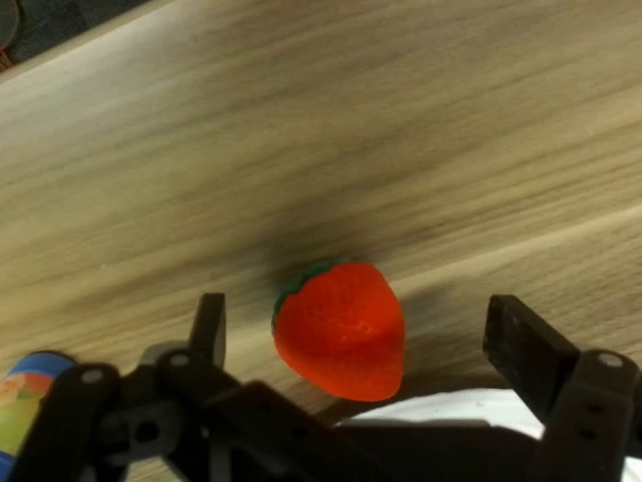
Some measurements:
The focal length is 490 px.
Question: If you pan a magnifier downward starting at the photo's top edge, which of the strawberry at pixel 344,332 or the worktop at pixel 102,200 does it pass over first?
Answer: The worktop

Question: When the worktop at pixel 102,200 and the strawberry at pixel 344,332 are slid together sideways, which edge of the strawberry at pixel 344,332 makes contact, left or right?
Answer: Left

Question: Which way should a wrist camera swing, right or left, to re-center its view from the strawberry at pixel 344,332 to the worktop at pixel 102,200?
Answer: Left

